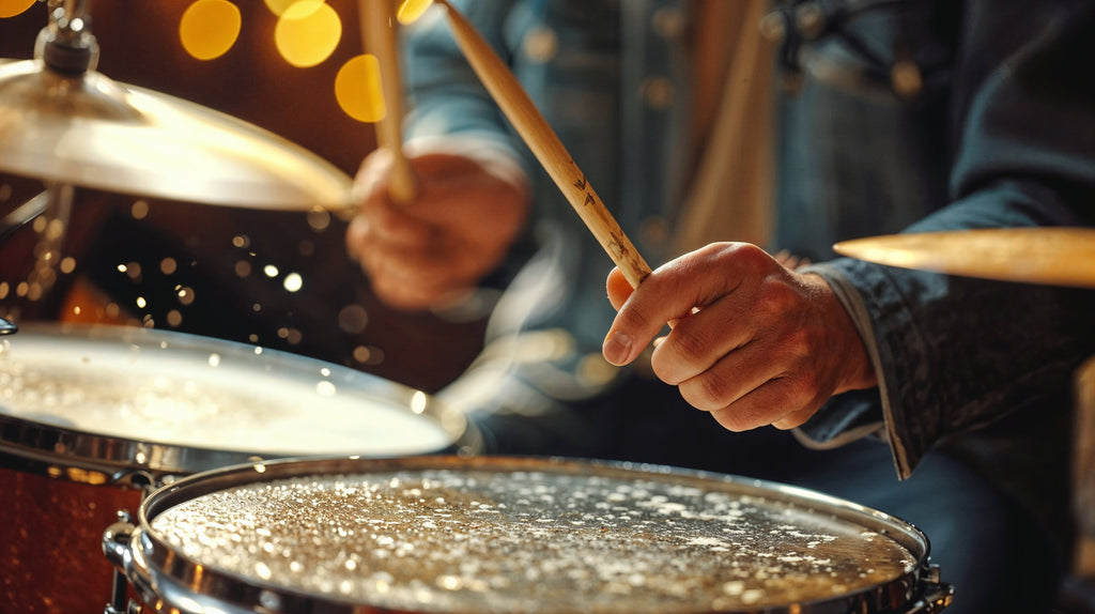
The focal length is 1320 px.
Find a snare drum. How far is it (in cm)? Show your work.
Pixel: (510, 541)
Edges: (109, 528), (924, 549)
Size in pixels = √((924 − 109)² + (549 − 528)²) = 815 px
Physical size ≈ 36.0 cm
Distance from the camera = focal length × physical size / size in pixels = 1320 × 36.0 / 815 = 58.3 cm
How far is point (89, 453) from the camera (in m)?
0.687
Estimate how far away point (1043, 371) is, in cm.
79.9
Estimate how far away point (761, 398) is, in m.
0.665
